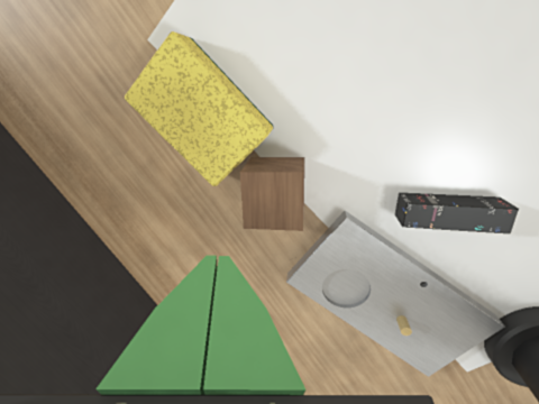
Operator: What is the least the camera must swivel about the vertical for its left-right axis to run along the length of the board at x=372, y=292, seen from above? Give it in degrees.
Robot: approximately 34 degrees
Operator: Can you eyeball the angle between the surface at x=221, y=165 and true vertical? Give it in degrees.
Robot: approximately 90 degrees
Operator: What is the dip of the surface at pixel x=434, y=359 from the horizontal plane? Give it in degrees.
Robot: approximately 0 degrees
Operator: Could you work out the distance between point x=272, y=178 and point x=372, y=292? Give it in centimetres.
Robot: approximately 16 cm
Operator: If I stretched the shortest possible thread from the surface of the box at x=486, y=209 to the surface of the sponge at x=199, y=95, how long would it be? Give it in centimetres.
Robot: approximately 13 cm
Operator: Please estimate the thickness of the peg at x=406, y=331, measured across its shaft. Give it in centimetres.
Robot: approximately 1 cm
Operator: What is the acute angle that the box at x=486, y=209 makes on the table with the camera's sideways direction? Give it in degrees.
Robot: approximately 1 degree
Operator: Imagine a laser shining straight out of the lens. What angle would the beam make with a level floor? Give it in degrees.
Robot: approximately 67 degrees
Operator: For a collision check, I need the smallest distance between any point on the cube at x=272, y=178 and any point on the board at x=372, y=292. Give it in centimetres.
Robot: approximately 3 cm
